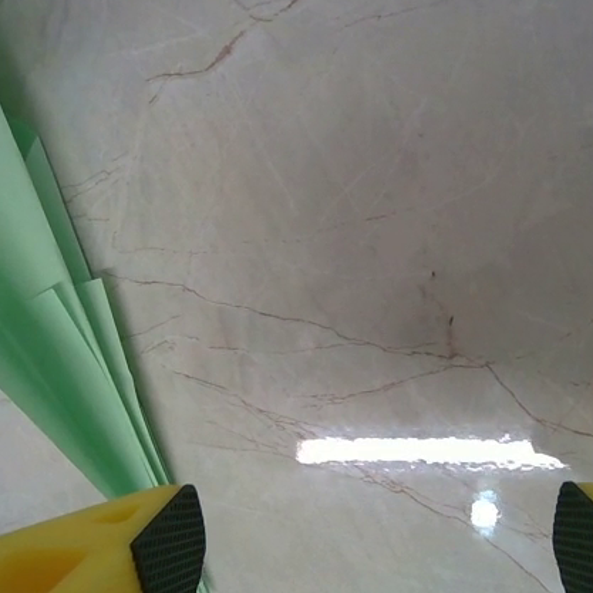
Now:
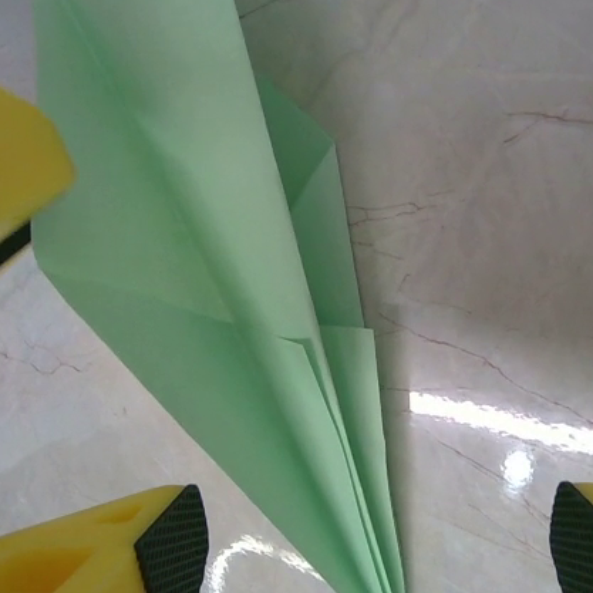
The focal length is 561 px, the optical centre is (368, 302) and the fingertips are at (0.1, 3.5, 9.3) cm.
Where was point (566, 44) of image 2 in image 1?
[167, 17]
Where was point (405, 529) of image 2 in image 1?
[169, 464]
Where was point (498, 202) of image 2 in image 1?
[158, 152]
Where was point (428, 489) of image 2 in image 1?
[176, 418]
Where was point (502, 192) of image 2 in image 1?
[158, 143]
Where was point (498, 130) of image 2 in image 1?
[143, 94]
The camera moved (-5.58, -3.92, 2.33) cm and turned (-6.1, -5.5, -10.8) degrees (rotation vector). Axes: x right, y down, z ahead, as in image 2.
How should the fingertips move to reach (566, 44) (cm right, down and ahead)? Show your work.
In image 1: (167, 17)
Lens distortion: small
Corrected for the turn = (167, 17) rotated by (6.1, 5.5, 10.8) degrees = (279, -84)
Parallax in x = 279 − 566 = -287 px
Pixels from centre = 279 − 368 = -89 px
Depth = (focal length × move right − pixels from centre × move ahead) / parallax = (561 × (-5.58) − (-89) × 2.33) / (-287) = (-3130.38 − (-207.37)) / (-287) = -2923.01 / (-287) = 10.2 cm
Right of the camera = (x − centre x) × depth / focal length = (566 − 368) × 10.2 / 561 = 3.6 cm
Down from the camera = (y − centre y) × depth / focal length = (44 − 302) × 10.2 / 561 = -4.7 cm
Offset = (right, down, depth) − fingertips = (3.6, -4.7, 10.2) − (0.1, 3.5, 9.3) = (3.5, -8.2, 0.9) cm
Would closing now pinch that exact spot? no
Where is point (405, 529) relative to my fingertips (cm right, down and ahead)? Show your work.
In image 1: (169, 464)
Lens distortion: small
Corrected for the turn = (169, 464) rotated by (6.1, 5.5, 10.8) degrees = (211, 365)
Parallax in x = 211 − 405 = -194 px
Pixels from centre = 211 − 368 = -157 px
Depth = (focal length × move right − pixels from centre × move ahead) / parallax = (561 × (-5.58) − (-157) × 2.33) / (-194) = (-3130.38 − (-365.81)) / (-194) = -2764.57 / (-194) = 14.3 cm
Right of the camera = (x − centre x) × depth / focal length = (405 − 368) × 14.3 / 561 = 0.9 cm
Down from the camera = (y − centre y) × depth / focal length = (529 − 302) × 14.3 / 561 = 5.8 cm
Offset = (right, down, depth) − fingertips = (0.9, 5.8, 14.3) − (0.1, 3.5, 9.3) = (0.8, 2.3, 5.0) cm
Would closing now pinch that exact spot? no
